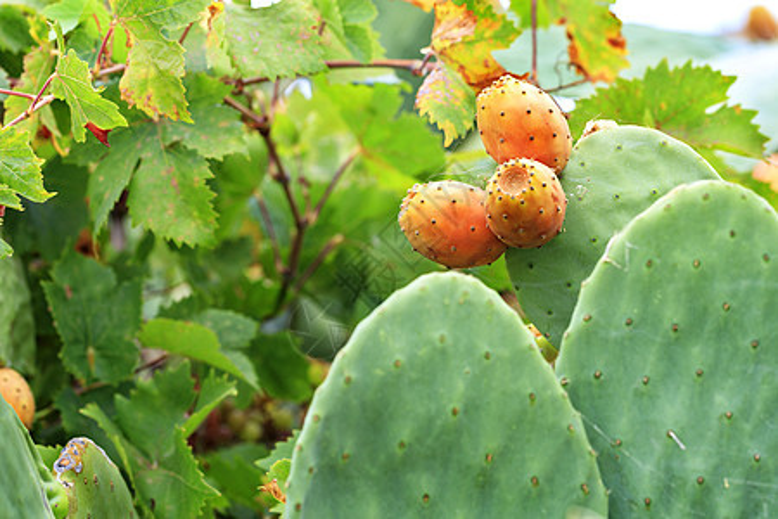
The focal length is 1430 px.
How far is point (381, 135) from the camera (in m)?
1.343
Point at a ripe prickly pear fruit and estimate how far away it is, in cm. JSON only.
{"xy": [448, 224], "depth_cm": 90.5}
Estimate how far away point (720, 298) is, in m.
0.870
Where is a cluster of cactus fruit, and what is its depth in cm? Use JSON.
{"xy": [507, 192], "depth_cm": 88.9}
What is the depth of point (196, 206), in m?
1.030
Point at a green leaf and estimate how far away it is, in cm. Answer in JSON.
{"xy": [678, 109], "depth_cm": 109.2}
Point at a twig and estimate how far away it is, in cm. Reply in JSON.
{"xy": [358, 64], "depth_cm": 114.1}
